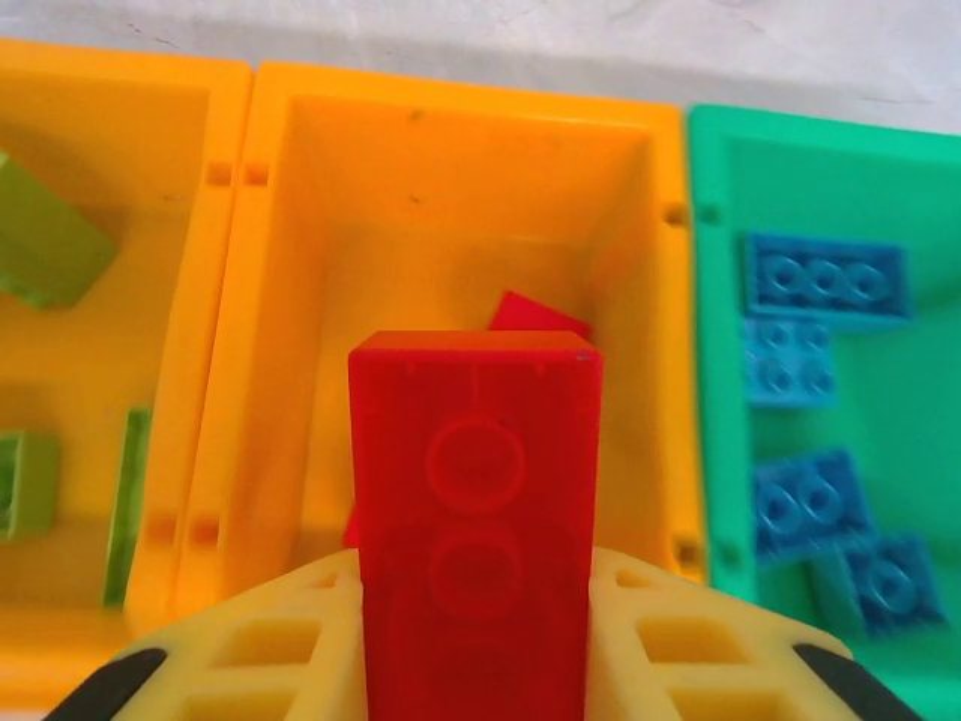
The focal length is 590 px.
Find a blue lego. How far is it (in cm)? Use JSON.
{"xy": [789, 368], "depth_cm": 21.0}
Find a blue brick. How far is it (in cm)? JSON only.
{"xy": [813, 511], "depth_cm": 20.0}
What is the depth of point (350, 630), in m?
0.066
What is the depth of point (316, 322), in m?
0.208
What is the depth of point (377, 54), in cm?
25.1
